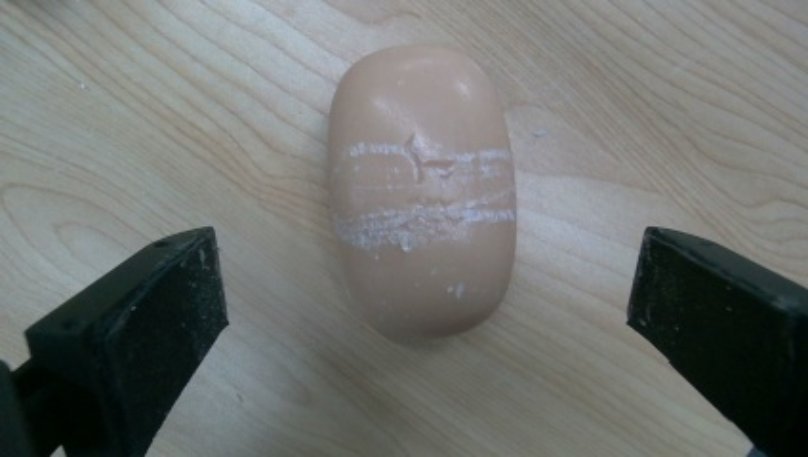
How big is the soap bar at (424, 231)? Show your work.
Physical size ≈ 8.9 cm
Edge pixels: (413, 45), (431, 336)
Size in pixels = sqrt((431 - 413)^2 + (336 - 45)^2) = 292 px
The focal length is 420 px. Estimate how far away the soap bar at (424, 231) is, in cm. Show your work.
Depth = focal length * physical size / size in pixels = 420 * 8.9 / 292 = 12.8 cm
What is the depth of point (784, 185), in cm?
15.4
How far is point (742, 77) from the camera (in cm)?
15.1
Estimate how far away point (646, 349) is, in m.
0.153
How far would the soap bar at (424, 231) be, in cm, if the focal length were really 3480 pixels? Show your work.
Depth = focal length * physical size / size in pixels = 3480 * 8.9 / 292 = 106.1 cm
